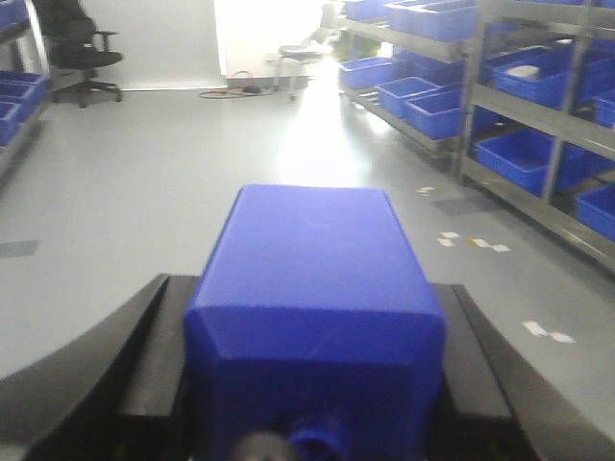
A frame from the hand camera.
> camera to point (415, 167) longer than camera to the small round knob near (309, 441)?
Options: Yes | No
Yes
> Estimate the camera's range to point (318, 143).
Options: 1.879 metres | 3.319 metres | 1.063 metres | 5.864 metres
3.319 metres
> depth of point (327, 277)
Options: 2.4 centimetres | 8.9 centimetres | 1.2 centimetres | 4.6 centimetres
8.9 centimetres
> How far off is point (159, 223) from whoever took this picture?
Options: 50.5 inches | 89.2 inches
89.2 inches
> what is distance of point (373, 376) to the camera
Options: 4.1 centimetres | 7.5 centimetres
7.5 centimetres
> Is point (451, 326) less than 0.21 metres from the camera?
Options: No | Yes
Yes
